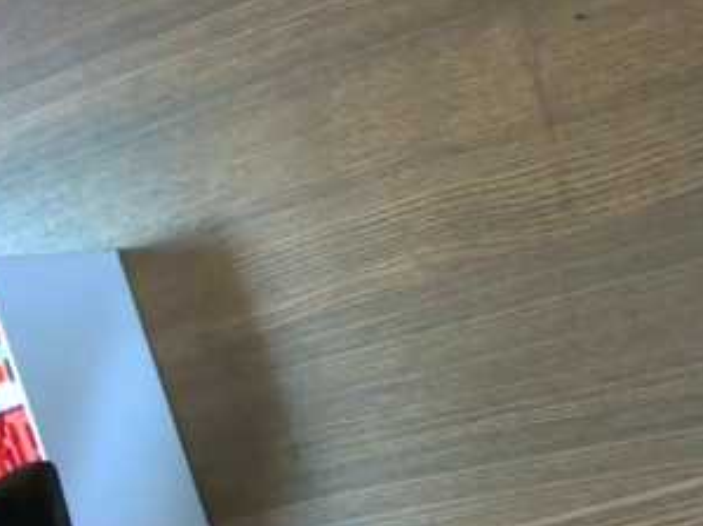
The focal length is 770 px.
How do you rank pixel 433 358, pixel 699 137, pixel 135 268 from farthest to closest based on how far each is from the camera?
1. pixel 135 268
2. pixel 433 358
3. pixel 699 137

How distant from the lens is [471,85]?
0.339m

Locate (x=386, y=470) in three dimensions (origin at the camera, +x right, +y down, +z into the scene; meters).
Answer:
(0.018, 0.096, 0.359)

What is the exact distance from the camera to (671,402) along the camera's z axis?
32.2cm

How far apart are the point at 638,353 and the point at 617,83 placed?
12.0 centimetres

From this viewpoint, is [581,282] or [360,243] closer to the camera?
[581,282]

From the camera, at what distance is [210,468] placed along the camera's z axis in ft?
1.256

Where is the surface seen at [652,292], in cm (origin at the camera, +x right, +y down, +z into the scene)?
(13.2, 1.3, 32.1)

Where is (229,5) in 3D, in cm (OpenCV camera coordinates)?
(-5.7, -12.3, 36.9)

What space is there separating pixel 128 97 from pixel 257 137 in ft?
0.229

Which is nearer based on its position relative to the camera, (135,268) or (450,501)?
(450,501)

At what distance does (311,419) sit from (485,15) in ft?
0.668

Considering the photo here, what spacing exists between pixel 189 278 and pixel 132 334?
1.42 inches

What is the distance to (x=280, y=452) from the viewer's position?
1.222ft

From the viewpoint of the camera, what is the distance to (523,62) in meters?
0.332

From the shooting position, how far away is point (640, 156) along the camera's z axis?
320 mm

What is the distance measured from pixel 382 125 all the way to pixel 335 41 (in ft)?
0.151

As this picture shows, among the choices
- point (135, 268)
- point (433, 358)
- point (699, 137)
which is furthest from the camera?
point (135, 268)

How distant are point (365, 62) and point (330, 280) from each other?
103 millimetres

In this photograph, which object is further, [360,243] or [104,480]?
[360,243]

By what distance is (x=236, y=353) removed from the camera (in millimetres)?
376

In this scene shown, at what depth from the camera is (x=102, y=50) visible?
388mm

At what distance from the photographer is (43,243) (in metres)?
0.401
